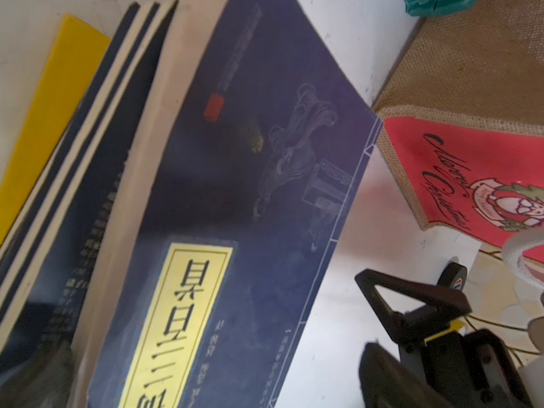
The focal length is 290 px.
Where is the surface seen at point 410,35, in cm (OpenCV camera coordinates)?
(13.2, -15.8, 31.6)

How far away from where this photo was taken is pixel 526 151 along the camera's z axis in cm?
25.6

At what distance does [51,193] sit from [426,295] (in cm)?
28.8

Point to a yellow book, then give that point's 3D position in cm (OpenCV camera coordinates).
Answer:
(52,113), at (-9.9, -3.8, 11.4)

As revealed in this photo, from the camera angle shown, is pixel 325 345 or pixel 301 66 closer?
pixel 301 66

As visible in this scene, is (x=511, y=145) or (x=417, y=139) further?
(x=417, y=139)

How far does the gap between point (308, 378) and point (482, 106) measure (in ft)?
1.05

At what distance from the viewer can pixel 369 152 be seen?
0.586 ft

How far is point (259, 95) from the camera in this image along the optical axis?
0.10 metres

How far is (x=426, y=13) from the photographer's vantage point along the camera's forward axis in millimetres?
288

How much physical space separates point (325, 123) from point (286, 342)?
0.12 metres

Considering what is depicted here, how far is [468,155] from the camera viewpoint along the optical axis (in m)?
0.29

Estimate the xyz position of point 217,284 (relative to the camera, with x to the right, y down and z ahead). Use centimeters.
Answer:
(-2.4, 3.1, 12.0)

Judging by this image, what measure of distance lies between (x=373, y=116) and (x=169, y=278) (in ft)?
0.44

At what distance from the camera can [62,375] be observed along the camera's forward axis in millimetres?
79

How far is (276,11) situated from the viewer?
94mm

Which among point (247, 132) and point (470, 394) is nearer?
point (247, 132)

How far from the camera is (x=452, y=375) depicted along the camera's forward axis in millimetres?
262
